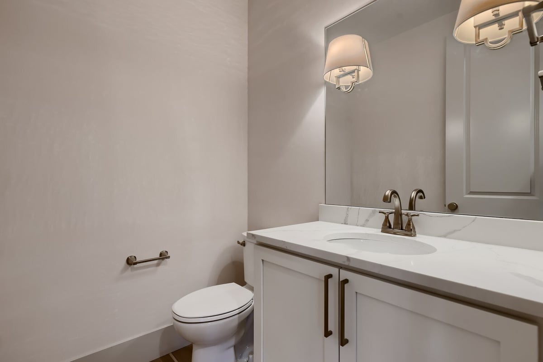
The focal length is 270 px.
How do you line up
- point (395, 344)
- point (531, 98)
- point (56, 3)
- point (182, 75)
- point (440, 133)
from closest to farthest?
point (395, 344)
point (531, 98)
point (440, 133)
point (56, 3)
point (182, 75)

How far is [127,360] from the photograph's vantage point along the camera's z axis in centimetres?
156

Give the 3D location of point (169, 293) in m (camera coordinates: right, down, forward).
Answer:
(-0.65, 0.72, 1.74)

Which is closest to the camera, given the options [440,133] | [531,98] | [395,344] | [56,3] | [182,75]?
[395,344]

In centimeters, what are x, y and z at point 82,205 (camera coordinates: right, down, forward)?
(-100, 13, 144)

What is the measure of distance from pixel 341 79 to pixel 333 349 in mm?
1256

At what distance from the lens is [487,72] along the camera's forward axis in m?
1.01

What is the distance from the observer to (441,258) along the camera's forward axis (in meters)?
0.78

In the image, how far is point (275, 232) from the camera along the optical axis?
1.16m

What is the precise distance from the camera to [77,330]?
142 centimetres

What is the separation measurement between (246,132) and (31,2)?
4.42 feet

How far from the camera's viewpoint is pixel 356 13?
142cm

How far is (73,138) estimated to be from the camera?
1.42 meters

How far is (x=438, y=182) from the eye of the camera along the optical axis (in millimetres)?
1128

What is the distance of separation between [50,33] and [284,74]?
1.28m

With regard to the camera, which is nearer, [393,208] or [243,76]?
[393,208]

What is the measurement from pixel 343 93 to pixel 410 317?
116 centimetres

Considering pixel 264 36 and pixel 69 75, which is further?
pixel 264 36

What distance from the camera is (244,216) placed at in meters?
2.13

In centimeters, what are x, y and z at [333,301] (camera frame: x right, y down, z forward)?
(19, 36, 82)

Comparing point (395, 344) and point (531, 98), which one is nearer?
point (395, 344)

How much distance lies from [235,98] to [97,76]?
2.95 ft

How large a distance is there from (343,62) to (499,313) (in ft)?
3.93
